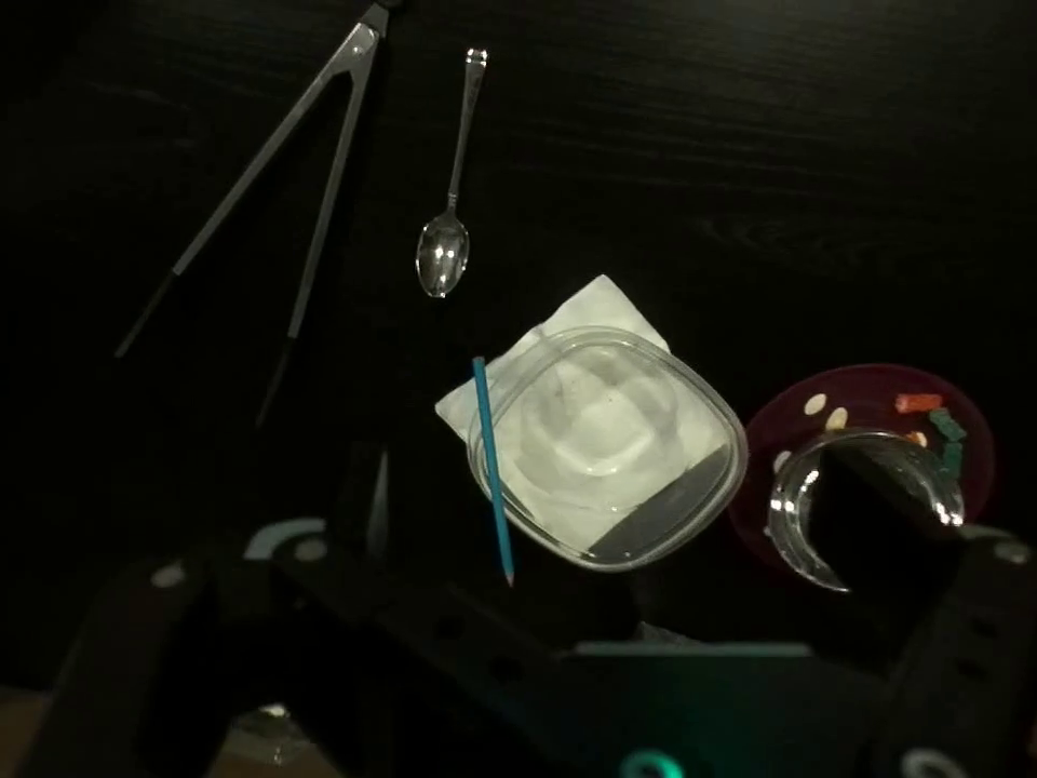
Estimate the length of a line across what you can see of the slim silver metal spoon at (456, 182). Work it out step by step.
Actual span ≈ 16.5 cm
Edges: (434, 297), (483, 50)
Span in the image = √((483 - 434)² + (297 - 50)²) = 252 px
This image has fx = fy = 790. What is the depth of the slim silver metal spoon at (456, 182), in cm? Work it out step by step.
Distance = focal length · actual span / span in the image = 790 · 16.5 / 252 = 51.7 cm
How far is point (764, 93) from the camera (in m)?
0.497
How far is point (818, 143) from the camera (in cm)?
50.5
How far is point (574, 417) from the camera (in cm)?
59.3
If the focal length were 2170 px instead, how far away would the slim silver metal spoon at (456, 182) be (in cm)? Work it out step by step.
Distance = focal length · actual span / span in the image = 2170 · 16.5 / 252 = 142.1 cm
